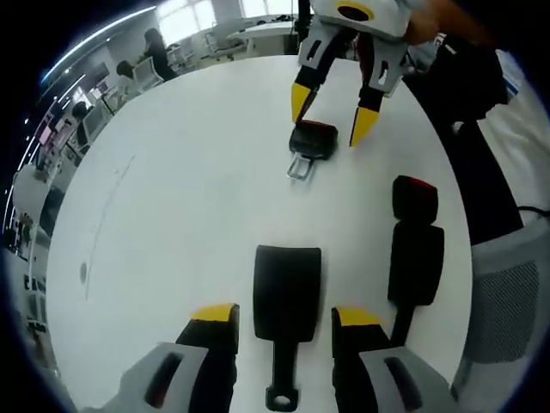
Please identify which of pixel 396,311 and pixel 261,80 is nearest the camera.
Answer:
pixel 396,311
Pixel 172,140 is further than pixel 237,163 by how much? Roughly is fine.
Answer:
3 cm
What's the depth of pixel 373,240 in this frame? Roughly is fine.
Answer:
15 cm
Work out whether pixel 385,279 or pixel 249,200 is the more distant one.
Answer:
pixel 249,200
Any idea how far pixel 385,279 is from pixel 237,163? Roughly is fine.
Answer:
19 cm
